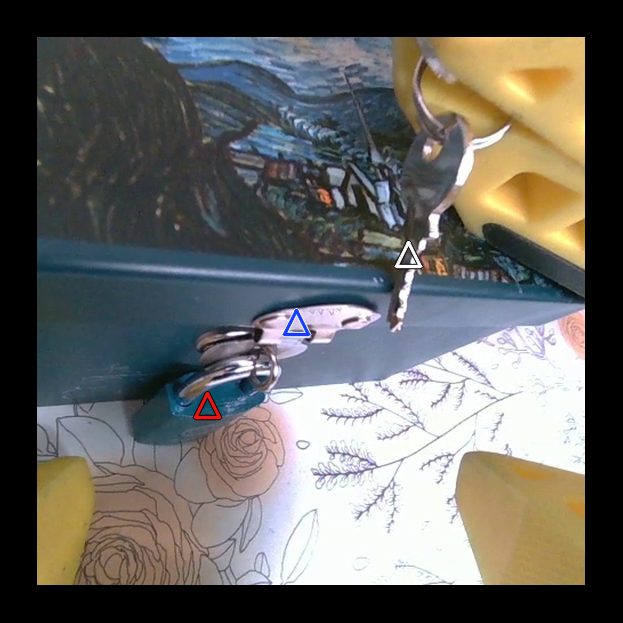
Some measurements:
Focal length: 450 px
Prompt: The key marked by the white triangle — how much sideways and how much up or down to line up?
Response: Right: 1.9 centimeters and up: 5.1 centimeters.

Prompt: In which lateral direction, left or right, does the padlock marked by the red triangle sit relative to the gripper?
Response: Left.

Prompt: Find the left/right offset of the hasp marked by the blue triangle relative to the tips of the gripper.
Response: Right: 0.3 centimeters.

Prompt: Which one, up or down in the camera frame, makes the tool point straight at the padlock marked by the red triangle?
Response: Up.

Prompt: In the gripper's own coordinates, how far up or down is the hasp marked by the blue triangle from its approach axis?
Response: Up: 3.9 centimeters.

